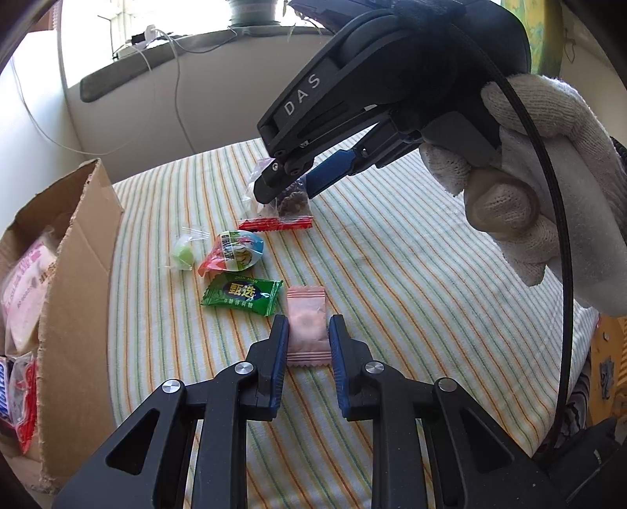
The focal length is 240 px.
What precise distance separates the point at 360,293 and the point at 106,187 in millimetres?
232

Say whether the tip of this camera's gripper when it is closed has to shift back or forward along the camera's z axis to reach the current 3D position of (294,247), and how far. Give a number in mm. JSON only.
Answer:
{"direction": "forward", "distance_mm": 38}

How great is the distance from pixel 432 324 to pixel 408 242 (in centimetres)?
7.0

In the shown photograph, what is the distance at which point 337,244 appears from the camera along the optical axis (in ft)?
0.565

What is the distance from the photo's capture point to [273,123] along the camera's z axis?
9.1cm

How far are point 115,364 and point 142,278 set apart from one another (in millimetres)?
67

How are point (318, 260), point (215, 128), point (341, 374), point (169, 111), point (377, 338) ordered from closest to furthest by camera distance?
point (341, 374)
point (377, 338)
point (318, 260)
point (169, 111)
point (215, 128)

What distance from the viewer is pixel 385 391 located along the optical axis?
0.214 feet

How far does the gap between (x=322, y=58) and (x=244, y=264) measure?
0.378 feet

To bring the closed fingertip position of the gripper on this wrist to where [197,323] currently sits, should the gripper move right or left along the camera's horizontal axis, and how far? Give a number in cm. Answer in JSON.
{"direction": "left", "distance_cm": 6.5}

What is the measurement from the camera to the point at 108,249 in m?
0.146

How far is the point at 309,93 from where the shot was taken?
0.073 meters

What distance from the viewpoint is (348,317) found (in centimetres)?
13.6

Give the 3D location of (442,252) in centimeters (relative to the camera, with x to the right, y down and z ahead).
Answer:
(10.7, -0.5, 17.3)

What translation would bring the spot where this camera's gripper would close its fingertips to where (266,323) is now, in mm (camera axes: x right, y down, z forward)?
(-24, 1, 1)

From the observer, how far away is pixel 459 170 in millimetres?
83

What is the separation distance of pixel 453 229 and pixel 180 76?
61.3 cm

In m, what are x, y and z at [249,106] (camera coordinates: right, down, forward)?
(-0.152, -0.390, 0.513)

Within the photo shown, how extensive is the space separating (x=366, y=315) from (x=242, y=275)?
3.20 inches

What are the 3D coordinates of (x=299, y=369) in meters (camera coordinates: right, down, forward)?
(-0.005, 0.056, 0.114)

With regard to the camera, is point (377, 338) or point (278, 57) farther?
point (278, 57)

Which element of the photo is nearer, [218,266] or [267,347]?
[267,347]

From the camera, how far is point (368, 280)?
15.3cm

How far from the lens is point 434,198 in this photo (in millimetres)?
218

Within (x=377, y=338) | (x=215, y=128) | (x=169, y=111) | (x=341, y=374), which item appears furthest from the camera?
(x=215, y=128)

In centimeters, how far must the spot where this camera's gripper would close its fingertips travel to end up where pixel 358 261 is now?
5.8
